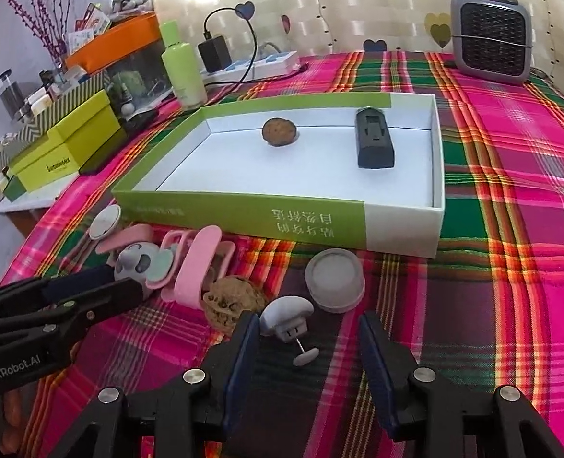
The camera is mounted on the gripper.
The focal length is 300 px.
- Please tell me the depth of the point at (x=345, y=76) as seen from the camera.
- 0.374 m.
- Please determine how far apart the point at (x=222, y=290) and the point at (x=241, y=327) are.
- 0.037 m.
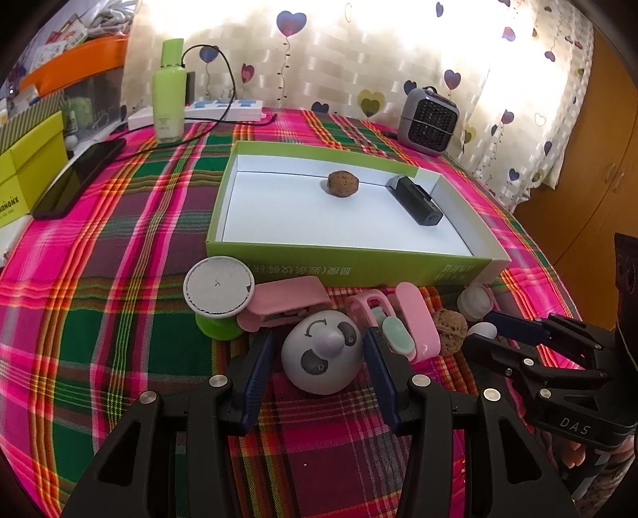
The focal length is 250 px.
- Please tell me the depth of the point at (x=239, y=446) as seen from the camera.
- 0.086 m.
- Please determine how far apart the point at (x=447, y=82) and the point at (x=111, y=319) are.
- 0.830 m.
